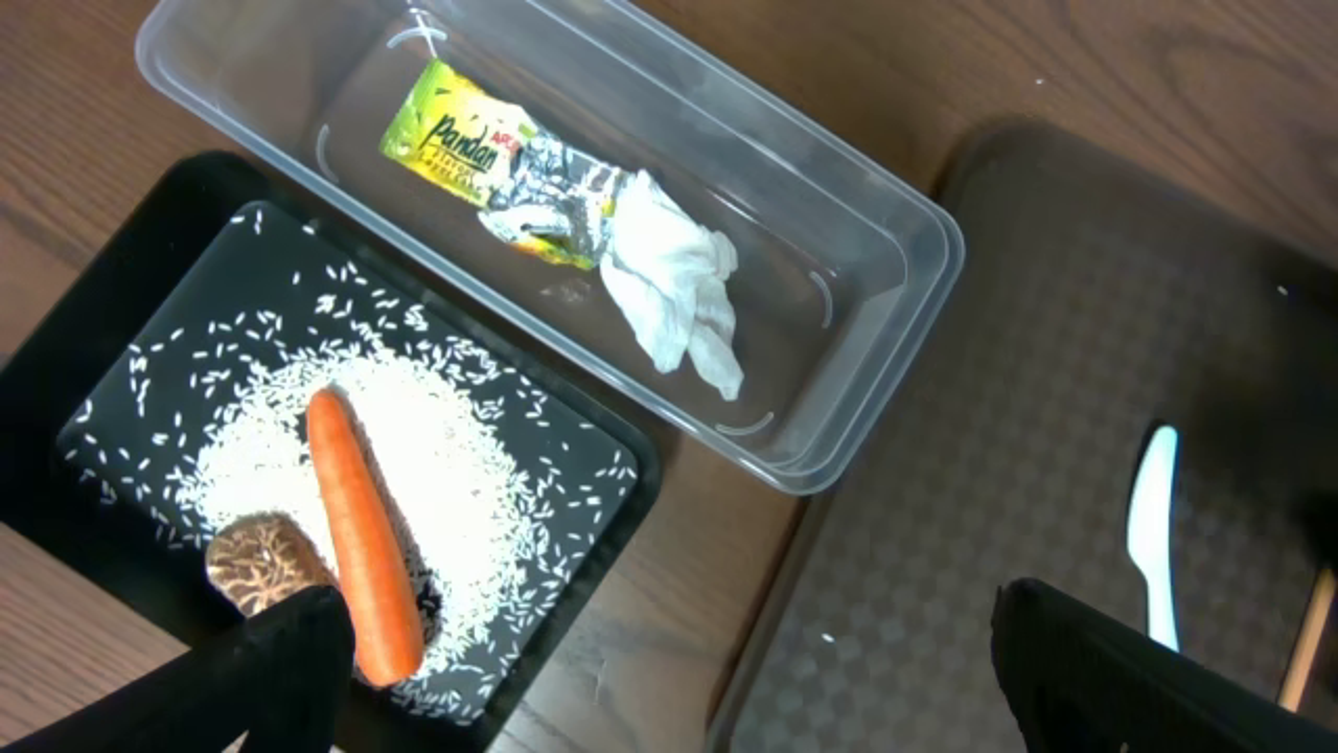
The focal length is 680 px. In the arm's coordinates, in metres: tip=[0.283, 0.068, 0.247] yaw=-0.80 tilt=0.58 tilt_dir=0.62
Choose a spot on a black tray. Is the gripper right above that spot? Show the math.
Black tray: pixel (95, 534)
Going straight down, the gripper lands at: (623, 503)
Gap right in the image ≈ -0.255 m
Gap up in the image ≈ -0.017 m
Image right, in the arm's axes = (cos(yaw), sin(yaw)) = (cos(-0.80), sin(-0.80)) = (0.697, -0.717)
Image up, in the arm's axes = (-sin(yaw), cos(yaw)) = (0.717, 0.697)
Move = gap right · image right + gap up · image up = -0.255 · (0.697, -0.717) + (-0.017) · (0.717, 0.697) = (-0.190, 0.171) m
New position = tip + move = (0.283, 0.068) + (-0.190, 0.171) = (0.093, 0.239) m
Length of the move = √((-0.190)² + 0.171²) = 0.256 m
Lined up (within 0.02 m)? 0.256 ≥ 0.02, so no
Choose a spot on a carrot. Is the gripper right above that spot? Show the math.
Carrot: pixel (373, 576)
Going straight down, the gripper lands at: (623, 503)
Gap right in the image ≈ -0.115 m
Gap up in the image ≈ -0.033 m
Image right, in the arm's axes = (cos(yaw), sin(yaw)) = (cos(-0.80), sin(-0.80)) = (0.697, -0.717)
Image up, in the arm's axes = (-sin(yaw), cos(yaw)) = (0.717, 0.697)
Move = gap right · image right + gap up · image up = -0.115 · (0.697, -0.717) + (-0.033) · (0.717, 0.697) = (-0.104, 0.059) m
New position = tip + move = (0.283, 0.068) + (-0.104, 0.059) = (0.179, 0.127) m
Length of the move = √((-0.104)² + 0.059²) = 0.120 m
Lined up (within 0.02 m)? 0.120 ≥ 0.02, so no
